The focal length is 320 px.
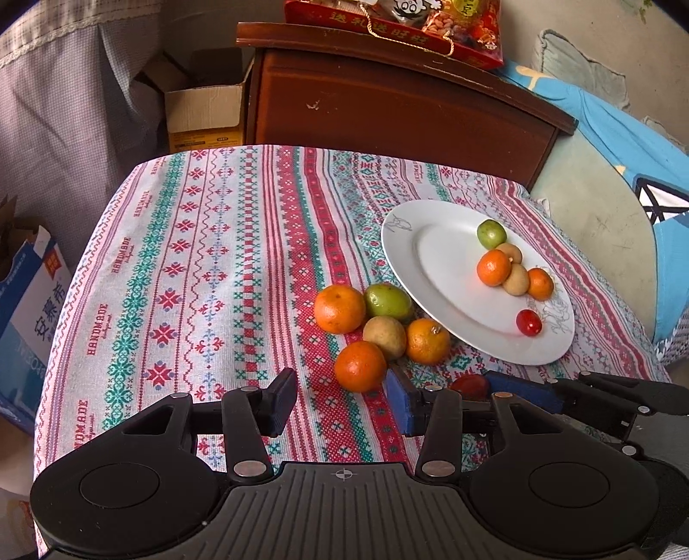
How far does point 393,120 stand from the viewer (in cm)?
35.2

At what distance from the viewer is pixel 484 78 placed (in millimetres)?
301

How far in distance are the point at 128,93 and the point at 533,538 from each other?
1.725ft

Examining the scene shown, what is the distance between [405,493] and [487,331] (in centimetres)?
18.9

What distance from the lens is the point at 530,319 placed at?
22.4cm

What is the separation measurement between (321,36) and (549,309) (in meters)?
0.36

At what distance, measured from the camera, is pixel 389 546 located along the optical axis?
0.132ft

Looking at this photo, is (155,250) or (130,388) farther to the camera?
(155,250)

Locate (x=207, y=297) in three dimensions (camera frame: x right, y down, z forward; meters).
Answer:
(-0.094, 0.000, 0.204)

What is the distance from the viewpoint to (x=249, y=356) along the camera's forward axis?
18.3 centimetres

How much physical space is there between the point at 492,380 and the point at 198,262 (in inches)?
8.65

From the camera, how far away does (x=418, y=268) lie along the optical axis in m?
0.25

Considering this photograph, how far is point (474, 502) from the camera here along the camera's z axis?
0.05 meters

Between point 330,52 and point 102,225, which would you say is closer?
point 102,225

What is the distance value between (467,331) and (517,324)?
0.06 meters

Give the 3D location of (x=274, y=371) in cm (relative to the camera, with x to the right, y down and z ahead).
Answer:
(-4.2, 4.3, 18.2)

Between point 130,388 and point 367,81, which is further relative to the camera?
point 367,81

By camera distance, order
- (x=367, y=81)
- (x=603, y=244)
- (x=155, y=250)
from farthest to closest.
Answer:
1. (x=603, y=244)
2. (x=367, y=81)
3. (x=155, y=250)

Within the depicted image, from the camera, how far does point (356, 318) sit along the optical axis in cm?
19.8

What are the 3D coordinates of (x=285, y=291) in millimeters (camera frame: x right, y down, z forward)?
(-42, -5, 223)

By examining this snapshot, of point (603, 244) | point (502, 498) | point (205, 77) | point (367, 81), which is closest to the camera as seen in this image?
point (502, 498)

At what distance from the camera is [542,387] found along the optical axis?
15.3cm

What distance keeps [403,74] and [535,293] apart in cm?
28.1
